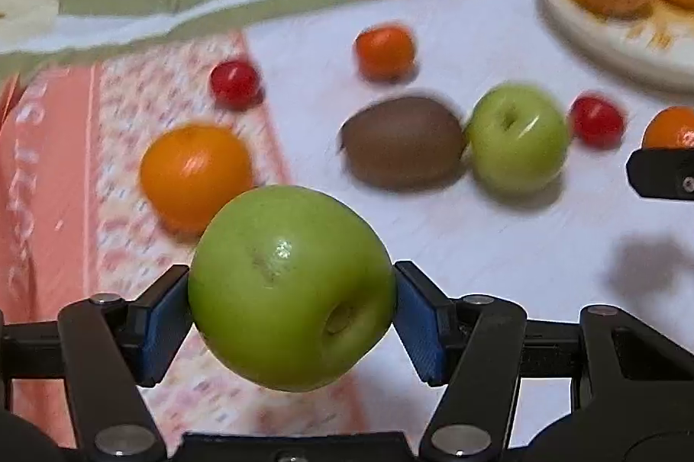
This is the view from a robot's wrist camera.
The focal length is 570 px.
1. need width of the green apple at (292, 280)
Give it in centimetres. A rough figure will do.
5cm
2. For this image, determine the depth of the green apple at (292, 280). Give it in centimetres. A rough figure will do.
12cm
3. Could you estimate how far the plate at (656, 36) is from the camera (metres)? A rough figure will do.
0.35m
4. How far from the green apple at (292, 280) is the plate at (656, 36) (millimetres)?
369mm
